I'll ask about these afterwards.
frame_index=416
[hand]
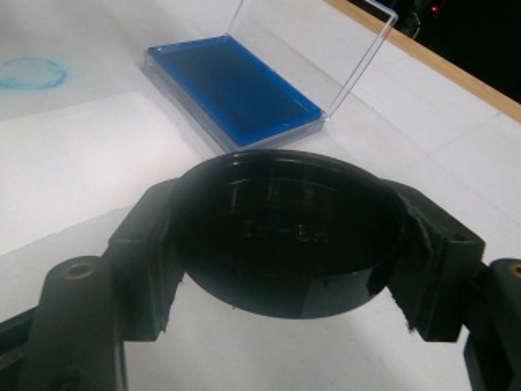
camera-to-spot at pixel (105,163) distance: 22.0 centimeters.
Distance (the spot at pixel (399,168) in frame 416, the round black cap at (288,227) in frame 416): 20.0 centimeters.
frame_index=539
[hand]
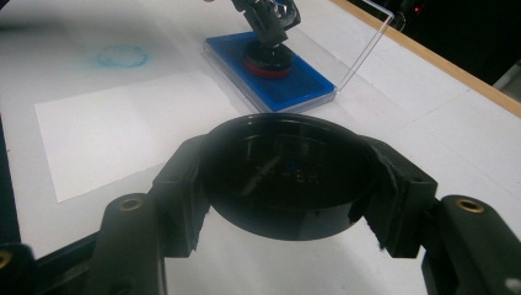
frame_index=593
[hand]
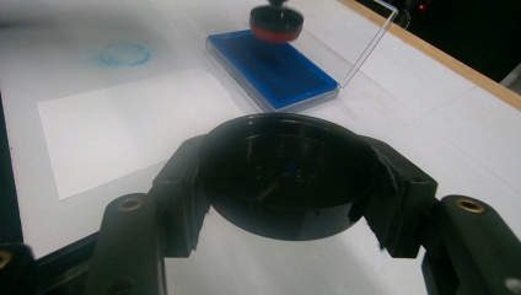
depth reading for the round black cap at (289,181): 10.7 centimeters.
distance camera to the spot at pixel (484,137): 28.7 centimeters.
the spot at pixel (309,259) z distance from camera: 16.9 centimeters.
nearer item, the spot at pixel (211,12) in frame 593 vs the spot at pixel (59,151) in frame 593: The spot at pixel (59,151) in frame 593.
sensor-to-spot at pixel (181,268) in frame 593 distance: 15.4 centimeters.
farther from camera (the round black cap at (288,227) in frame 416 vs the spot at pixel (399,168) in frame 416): The spot at pixel (399,168) in frame 416.
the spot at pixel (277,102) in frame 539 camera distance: 25.0 centimeters.
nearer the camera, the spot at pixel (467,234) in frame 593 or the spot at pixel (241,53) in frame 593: The spot at pixel (467,234) in frame 593.
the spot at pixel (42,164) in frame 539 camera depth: 18.5 centimeters.
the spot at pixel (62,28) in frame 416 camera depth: 31.4 centimeters.
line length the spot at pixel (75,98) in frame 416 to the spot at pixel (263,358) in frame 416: 22.1 centimeters.
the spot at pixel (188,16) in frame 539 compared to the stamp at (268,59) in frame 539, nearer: The stamp at (268,59) in frame 539.
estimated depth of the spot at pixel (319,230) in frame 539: 7.7 centimeters.
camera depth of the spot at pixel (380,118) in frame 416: 32.2 centimeters.
